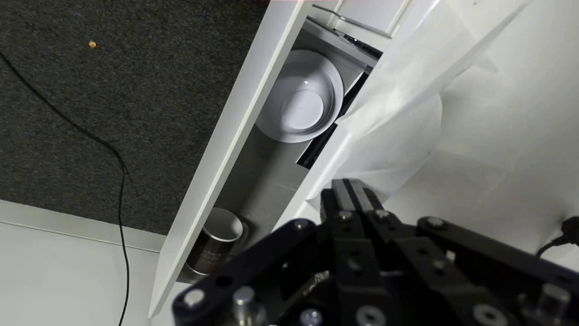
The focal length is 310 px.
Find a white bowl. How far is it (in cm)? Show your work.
Location: (303, 107)
Edge pixels: (284, 142), (326, 58)
Apparent size = √((326 − 284)² + (142 − 58)²) = 94 px
Physical size ≈ 15.9 cm
Depth = focal length × physical size ÷ apparent size = 310 × 15.9 ÷ 94 = 52.4 cm
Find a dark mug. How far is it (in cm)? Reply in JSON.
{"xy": [215, 240], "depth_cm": 56.2}
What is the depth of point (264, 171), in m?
0.601
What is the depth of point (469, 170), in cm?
42.7
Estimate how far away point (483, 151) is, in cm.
41.3
